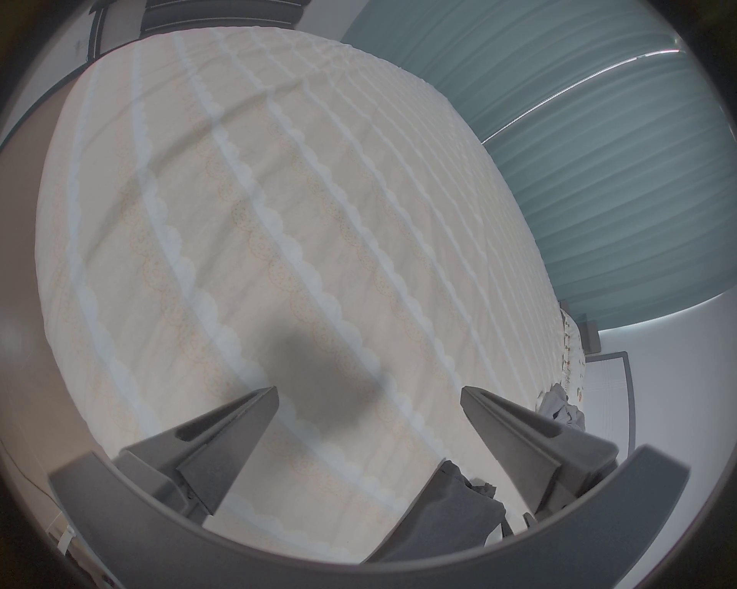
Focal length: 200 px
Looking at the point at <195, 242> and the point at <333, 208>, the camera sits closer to the point at <195, 242>.
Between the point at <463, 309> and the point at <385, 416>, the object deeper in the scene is the point at <463, 309>.
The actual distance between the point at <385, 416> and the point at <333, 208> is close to 199 millimetres.
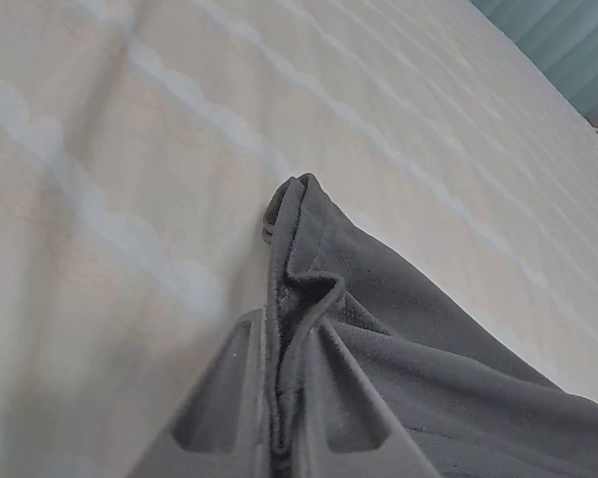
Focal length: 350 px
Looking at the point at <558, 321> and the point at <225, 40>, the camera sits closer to the point at <225, 40>.
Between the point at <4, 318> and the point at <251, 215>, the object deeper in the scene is the point at <251, 215>.
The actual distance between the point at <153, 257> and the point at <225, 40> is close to 144 millimetres.
